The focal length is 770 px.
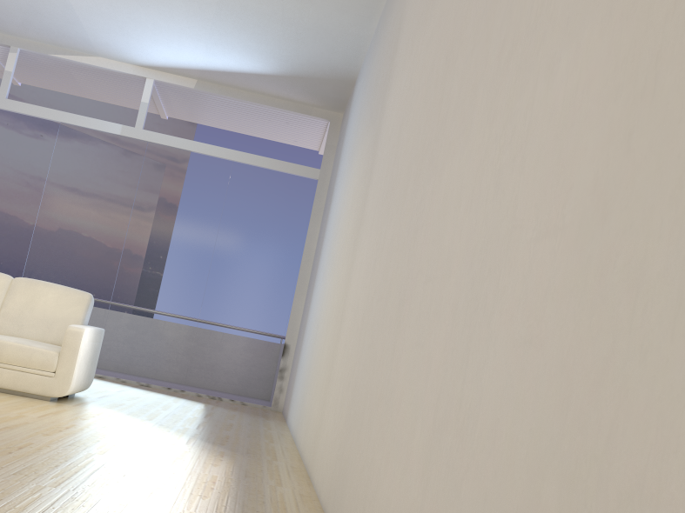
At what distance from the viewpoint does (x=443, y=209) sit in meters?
2.25

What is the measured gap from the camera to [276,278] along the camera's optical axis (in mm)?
8972

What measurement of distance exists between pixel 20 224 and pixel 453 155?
43.3ft

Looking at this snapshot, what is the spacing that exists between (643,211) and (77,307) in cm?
582

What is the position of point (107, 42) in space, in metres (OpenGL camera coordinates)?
(-2.54, 2.32, -8.48)

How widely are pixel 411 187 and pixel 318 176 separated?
6266mm

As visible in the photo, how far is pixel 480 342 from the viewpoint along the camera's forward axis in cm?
158

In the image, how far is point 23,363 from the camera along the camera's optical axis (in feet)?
18.1

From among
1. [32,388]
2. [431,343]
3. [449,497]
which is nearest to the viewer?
[449,497]

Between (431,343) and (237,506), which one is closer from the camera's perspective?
(431,343)

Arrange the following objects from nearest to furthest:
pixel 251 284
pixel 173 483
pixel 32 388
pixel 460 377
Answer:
pixel 460 377, pixel 173 483, pixel 32 388, pixel 251 284

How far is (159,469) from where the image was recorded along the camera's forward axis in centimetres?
370

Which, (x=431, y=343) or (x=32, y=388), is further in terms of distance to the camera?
(x=32, y=388)

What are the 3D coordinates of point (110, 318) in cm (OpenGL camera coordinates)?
(-260, -70, -871)

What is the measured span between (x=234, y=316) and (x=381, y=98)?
459 centimetres

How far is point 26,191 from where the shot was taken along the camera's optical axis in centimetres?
1404

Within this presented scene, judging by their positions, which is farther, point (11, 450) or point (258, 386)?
point (258, 386)

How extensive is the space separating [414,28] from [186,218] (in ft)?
18.1

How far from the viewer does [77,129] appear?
29.3 ft

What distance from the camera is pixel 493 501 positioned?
1.31 m

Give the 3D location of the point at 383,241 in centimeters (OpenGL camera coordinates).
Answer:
(18, 7, -338)

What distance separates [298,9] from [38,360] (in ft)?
11.8

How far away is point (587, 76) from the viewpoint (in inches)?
51.3
